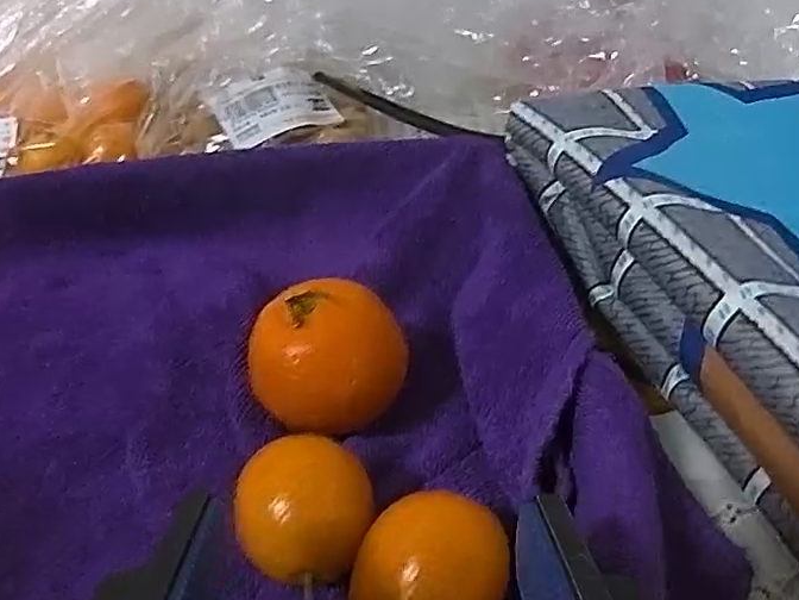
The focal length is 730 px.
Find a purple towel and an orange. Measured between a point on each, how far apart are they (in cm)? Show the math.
Purple towel: pixel (57, 393), depth ≈ 21.9 cm
Orange: pixel (328, 355), depth ≈ 18.3 cm
Offset in the image plane ≈ 9.1 cm
Depth offset = 21.9 − 18.3 = 3.6 cm
Distance = √(offset in the image plane² + depth offset²) = √(9.1² + 3.6²) = 9.8 cm
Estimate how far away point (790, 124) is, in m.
0.266
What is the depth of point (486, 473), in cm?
17.7
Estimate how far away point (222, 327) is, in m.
0.238
